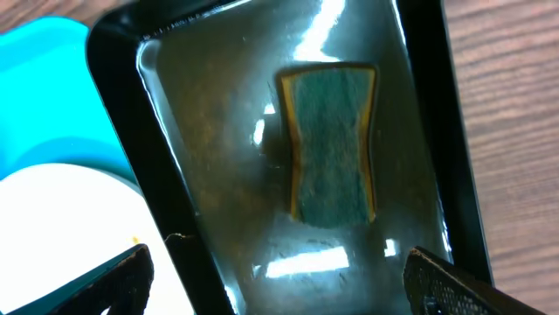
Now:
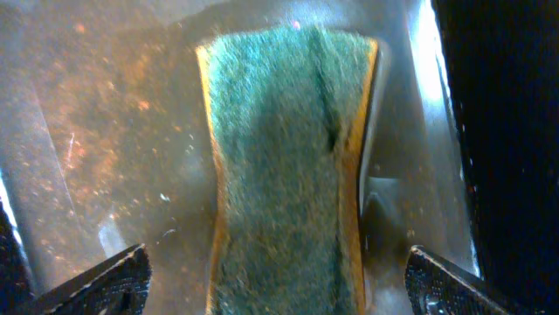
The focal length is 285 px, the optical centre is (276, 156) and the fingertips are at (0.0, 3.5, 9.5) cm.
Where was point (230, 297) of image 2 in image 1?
[305, 199]
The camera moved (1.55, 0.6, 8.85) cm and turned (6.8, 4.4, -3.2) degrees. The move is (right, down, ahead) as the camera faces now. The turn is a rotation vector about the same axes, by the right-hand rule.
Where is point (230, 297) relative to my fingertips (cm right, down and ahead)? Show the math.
Match in image 1: (305, 199)
Lens distortion: small
Without the rotation = (305, 199) rotated by (-6.8, -4.4, 3.2) degrees = (280, 235)
Disparity in y = 235 - 297 = -62 px
Pixels from centre = 235 - 156 = 79 px
Depth = (focal length * move down - pixels from centre * move ahead) / disparity = (285 * 0.6 - 79 * 8.85) / (-62) = (171 - 699.15) / (-62) = -528.15 / (-62) = 8.5 cm
Right of the camera = (x - centre x) * depth / focal length = (230 - 276) * 8.5 / 285 = -1.4 cm
Down from the camera = (y - centre y) * depth / focal length = (297 - 156) * 8.5 / 285 = 4.2 cm
From the fingertips = (right, down, depth) - fingertips = (-1.4, 4.2, 8.5) - (0.0, 3.5, 9.5) = (-1.4, 0.7, -1.0) cm
If I closed now, would that point be between the fingertips? yes
